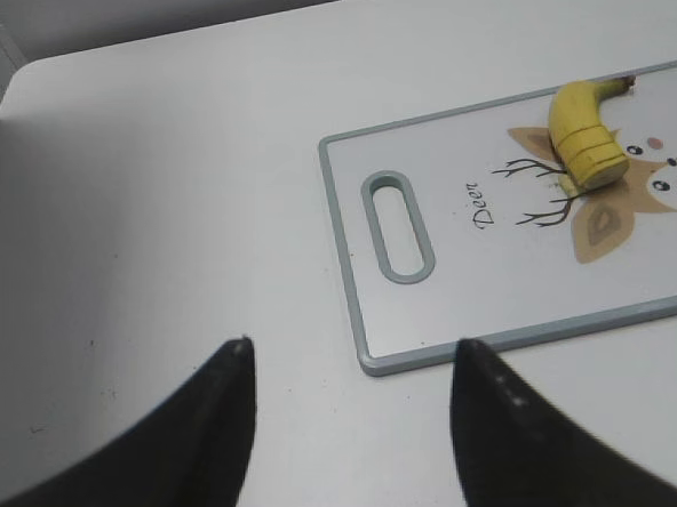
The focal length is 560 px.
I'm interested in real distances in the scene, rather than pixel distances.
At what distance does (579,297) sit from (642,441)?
8.9 cm

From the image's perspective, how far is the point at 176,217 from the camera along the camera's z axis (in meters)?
0.456

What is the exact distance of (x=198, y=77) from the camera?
571 mm

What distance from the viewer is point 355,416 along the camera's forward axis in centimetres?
33.9

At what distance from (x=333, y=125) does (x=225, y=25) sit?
22.5 centimetres

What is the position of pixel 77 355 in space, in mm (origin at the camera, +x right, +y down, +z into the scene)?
(-178, 70, 391)

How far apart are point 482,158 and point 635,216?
116mm

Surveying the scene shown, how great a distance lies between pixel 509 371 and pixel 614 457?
27mm

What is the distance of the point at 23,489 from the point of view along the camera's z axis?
0.342 metres

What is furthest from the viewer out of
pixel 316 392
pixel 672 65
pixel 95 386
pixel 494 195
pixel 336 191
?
pixel 672 65

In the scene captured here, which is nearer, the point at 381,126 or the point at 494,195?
the point at 494,195

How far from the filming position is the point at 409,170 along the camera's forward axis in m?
0.445

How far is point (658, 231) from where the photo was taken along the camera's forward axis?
0.381 m

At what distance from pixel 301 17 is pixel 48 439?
0.475 m

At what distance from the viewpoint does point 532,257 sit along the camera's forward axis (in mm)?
381

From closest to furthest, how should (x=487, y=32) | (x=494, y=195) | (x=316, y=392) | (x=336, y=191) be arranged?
(x=316, y=392), (x=494, y=195), (x=336, y=191), (x=487, y=32)

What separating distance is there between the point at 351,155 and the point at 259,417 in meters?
0.224

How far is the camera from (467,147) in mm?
451

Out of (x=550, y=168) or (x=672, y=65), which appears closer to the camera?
(x=550, y=168)

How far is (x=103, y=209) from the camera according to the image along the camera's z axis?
474mm

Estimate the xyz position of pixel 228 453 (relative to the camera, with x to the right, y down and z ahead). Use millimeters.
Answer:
(-19, 35, 100)

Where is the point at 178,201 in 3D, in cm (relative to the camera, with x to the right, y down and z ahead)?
(-13.2, -4.3, 46.7)

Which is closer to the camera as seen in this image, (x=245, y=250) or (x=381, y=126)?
(x=245, y=250)
